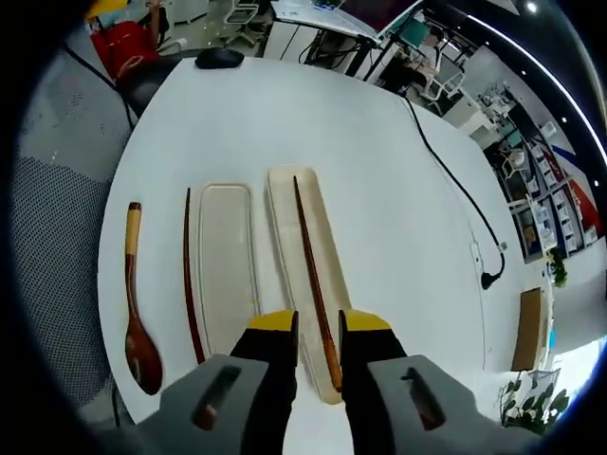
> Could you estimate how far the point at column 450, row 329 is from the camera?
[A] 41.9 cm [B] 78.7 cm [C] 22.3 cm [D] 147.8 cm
C
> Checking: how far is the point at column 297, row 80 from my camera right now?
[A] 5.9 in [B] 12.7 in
B
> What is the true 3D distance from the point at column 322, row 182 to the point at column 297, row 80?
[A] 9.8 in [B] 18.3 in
A
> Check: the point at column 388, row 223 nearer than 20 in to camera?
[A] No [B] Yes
B
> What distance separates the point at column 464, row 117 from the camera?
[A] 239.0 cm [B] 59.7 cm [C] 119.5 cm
A
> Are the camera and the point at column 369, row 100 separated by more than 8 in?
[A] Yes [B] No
A
